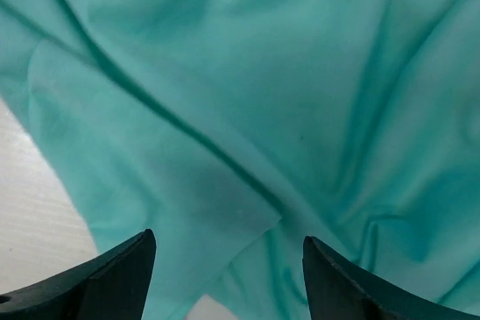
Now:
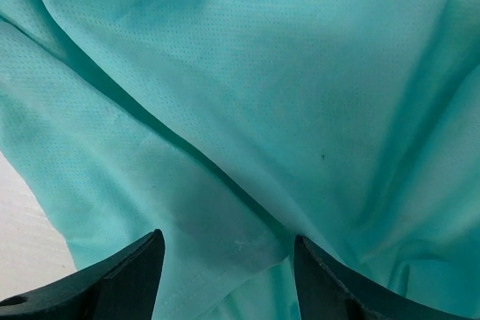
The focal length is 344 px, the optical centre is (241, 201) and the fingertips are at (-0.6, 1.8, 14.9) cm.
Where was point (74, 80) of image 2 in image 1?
[108, 82]
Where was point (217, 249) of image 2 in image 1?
[222, 218]
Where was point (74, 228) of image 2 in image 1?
[96, 213]
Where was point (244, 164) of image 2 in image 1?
[241, 146]
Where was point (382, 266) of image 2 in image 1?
[355, 227]
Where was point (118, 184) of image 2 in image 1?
[136, 170]
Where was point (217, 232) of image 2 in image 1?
[221, 204]
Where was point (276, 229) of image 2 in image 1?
[270, 198]
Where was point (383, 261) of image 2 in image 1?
[356, 223]
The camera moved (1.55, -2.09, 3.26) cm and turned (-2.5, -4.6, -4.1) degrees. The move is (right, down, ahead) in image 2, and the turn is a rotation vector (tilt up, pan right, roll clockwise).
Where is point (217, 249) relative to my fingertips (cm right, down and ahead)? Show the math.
Same point in image 1: (222, 218)
Lens distortion: small
Without the rotation = (222, 218) rotated by (2.5, 4.6, 4.1) degrees = (249, 203)
Disparity in y = 203 − 249 = -46 px
Pixels from centre = 203 − 201 = 2 px
Depth = (focal length × move down − pixels from centre × move ahead) ÷ disparity = (344 × (-2.09) − 2 × 3.26) ÷ (-46) = (-718.96 − 6.52) ÷ (-46) = -725.48 ÷ (-46) = 15.8 cm
Right of the camera = (x − centre x) × depth ÷ focal length = (217 − 241) × 15.8 ÷ 344 = -1.1 cm
Down from the camera = (y − centre y) × depth ÷ focal length = (249 − 201) × 15.8 ÷ 344 = 2.2 cm
From the fingertips = (right, down, depth) − fingertips = (-1.1, 2.2, 15.8) − (-0.6, 1.8, 14.9) = (-0.5, 0.4, 0.9) cm
Would closing now pinch that exact spot? yes
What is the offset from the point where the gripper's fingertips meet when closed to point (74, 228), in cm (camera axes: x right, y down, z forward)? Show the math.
Same point in image 1: (96, 213)
Lens distortion: small
Without the rotation = (96, 213) rotated by (2.5, 4.6, 4.1) degrees = (128, 189)
Disparity in x = 128 − 74 = 54 px
Pixels from centre = 128 − 241 = -113 px
Depth = (focal length × move right − pixels from centre × move ahead) ÷ disparity = (344 × 1.55 − (-113) × 3.26) ÷ 54 = (533.2 − (-368.38)) ÷ 54 = 901.58 ÷ 54 = 16.7 cm
Right of the camera = (x − centre x) × depth ÷ focal length = (74 − 241) × 16.7 ÷ 344 = -8.1 cm
Down from the camera = (y − centre y) × depth ÷ focal length = (228 − 201) × 16.7 ÷ 344 = 1.3 cm
From the fingertips = (right, down, depth) − fingertips = (-8.1, 1.3, 16.7) − (-0.6, 1.8, 14.9) = (-7.5, -0.5, 1.8) cm
Would closing now pinch that exact spot? no
